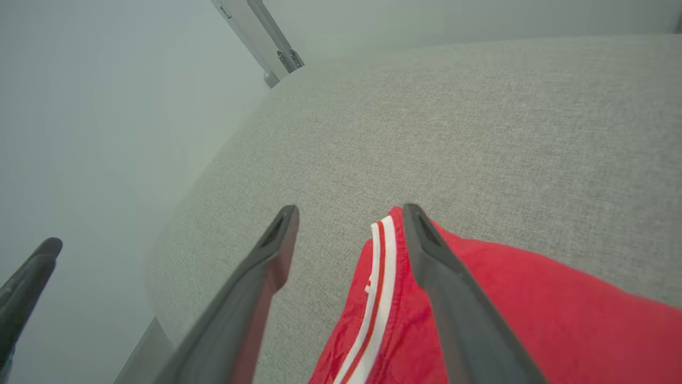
Q1. In this picture, how far from the camera is the spot at (274, 204)?
(A) 20 inches
(B) 12 inches
(C) 32 inches
(D) 7 inches
A1. (B) 12 inches

Q2. how far between the spot at (289, 346) and the spot at (549, 14)
(A) 26 inches
(B) 54 inches
(C) 13 inches
A2. (A) 26 inches

Q3. Roughly how far is the spot at (460, 160) from the spot at (207, 190) in the actual scene?
(A) 7 inches
(B) 14 inches
A3. (B) 14 inches

Q4. When you look at this photo, can you tell me which of the two, the spot at (460, 160) or the spot at (148, 115), is positioned farther away from the camera that took it?
(A) the spot at (148, 115)
(B) the spot at (460, 160)
A4. (A) the spot at (148, 115)

Q5. So how far away from us is the spot at (467, 163) in this picture?
(A) 8 inches
(B) 6 inches
A5. (A) 8 inches

Q6. Estimate, in the real 3D scene, the distance from the spot at (467, 163) to the spot at (148, 115).
(A) 31 inches
(B) 44 inches
A6. (A) 31 inches

Q7. Check whether the distance from the camera to the spot at (549, 14) exceeds 14 inches.
(A) Yes
(B) No
A7. (A) Yes

Q8. Under 9 inches from the camera, the spot at (207, 190)?
(A) Yes
(B) No
A8. (B) No

